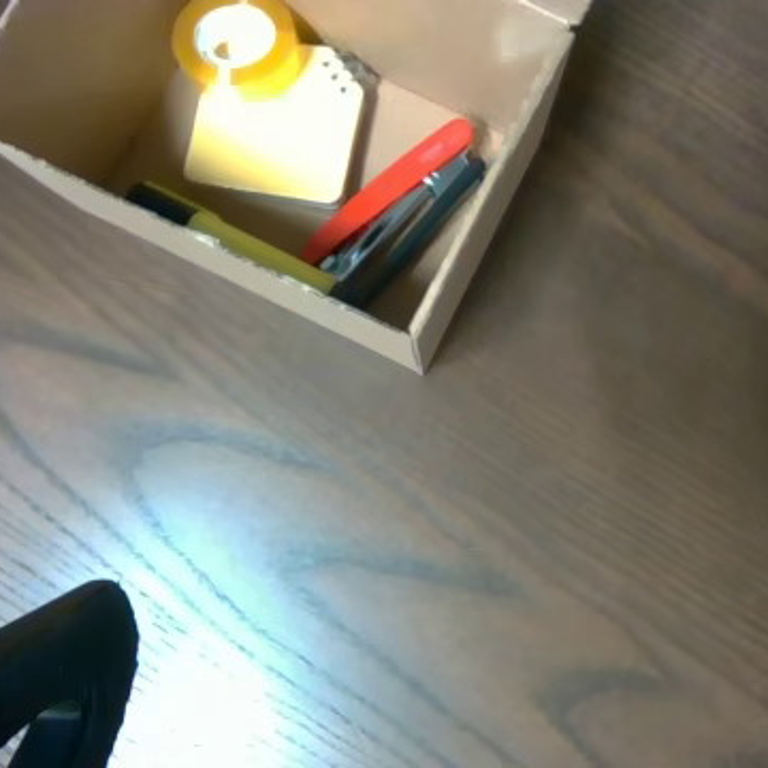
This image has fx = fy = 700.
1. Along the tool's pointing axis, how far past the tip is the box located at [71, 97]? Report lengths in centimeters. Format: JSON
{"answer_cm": 24.7}
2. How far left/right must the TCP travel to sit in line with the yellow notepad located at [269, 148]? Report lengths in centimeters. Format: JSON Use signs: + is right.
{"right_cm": -9.5}
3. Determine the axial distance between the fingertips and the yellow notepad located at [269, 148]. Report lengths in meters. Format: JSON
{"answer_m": 0.280}
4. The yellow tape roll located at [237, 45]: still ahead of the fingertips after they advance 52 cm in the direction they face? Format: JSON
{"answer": false}
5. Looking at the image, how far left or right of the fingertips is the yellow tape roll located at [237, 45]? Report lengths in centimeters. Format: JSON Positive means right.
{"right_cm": -11.0}
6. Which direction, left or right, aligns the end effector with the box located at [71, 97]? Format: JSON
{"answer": "left"}
